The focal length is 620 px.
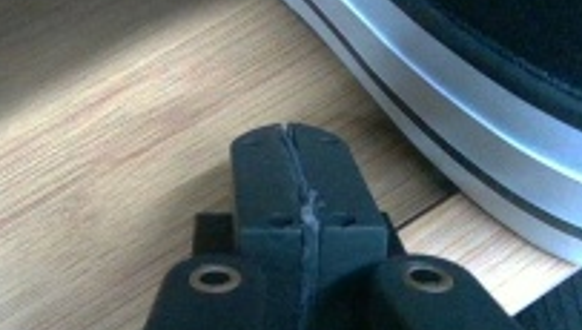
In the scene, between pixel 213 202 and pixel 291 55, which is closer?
pixel 213 202

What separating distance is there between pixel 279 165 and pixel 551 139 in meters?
0.05

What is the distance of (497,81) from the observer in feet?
0.37

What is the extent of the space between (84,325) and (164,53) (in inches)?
2.58

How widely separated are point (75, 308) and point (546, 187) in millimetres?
89

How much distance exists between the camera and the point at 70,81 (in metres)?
0.14

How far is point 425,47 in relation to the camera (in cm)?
11.8

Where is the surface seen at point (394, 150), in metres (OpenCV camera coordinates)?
(0.020, -0.003, 0.127)

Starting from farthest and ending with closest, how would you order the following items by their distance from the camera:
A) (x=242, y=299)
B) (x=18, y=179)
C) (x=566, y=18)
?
(x=18, y=179) → (x=566, y=18) → (x=242, y=299)

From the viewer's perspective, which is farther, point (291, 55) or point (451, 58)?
point (291, 55)

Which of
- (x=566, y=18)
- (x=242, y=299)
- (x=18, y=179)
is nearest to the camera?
(x=242, y=299)

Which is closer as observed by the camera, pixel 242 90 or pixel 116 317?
pixel 116 317

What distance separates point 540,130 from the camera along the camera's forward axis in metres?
0.11

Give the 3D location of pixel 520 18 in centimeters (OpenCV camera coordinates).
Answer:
(3.9, -2.5, 11.2)

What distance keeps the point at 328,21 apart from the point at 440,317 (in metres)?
0.08

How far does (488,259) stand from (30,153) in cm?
9.6

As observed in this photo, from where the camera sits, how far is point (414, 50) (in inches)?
4.72

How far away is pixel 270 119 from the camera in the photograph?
135mm

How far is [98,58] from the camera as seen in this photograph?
144mm

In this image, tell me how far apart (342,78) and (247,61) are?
0.071 ft

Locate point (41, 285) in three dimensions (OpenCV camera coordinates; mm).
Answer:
(-50, 24, 119)

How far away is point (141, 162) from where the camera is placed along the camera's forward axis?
0.429ft

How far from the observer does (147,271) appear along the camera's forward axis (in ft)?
0.38
